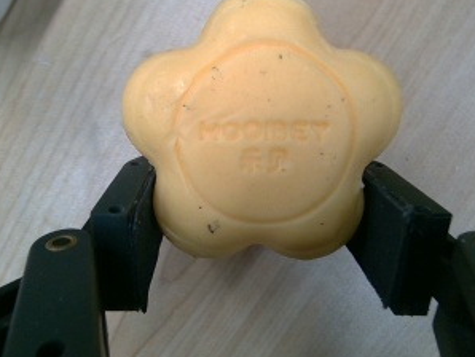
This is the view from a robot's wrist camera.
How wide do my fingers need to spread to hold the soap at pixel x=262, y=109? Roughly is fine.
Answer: 5 cm
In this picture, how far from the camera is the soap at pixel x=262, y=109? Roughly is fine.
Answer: 6 cm
